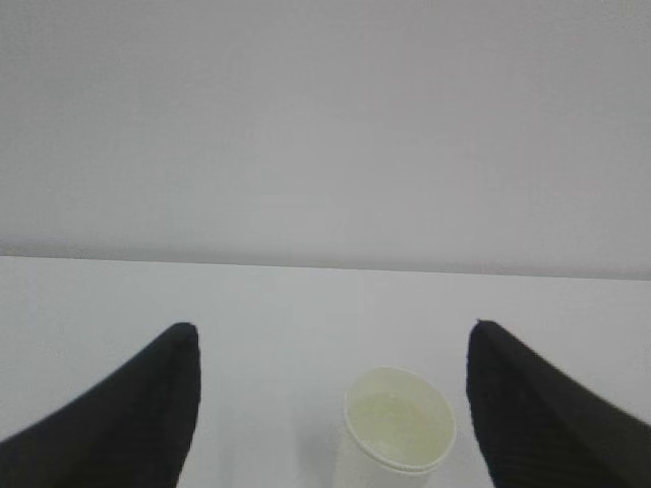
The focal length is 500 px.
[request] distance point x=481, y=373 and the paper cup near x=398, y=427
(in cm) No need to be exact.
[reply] I get 27 cm.
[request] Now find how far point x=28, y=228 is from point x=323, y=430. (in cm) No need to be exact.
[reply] Around 36 cm.
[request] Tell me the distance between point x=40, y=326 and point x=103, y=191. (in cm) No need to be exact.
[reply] About 15 cm apart.
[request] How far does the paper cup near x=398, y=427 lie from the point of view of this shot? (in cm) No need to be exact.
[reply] About 35 cm from the camera.
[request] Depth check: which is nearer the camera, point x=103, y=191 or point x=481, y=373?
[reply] Point x=481, y=373, it seems.
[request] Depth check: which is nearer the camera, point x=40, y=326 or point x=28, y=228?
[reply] It's point x=40, y=326.
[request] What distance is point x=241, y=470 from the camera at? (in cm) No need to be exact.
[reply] 34 cm, roughly.
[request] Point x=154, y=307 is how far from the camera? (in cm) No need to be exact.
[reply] I'd estimate 47 cm.
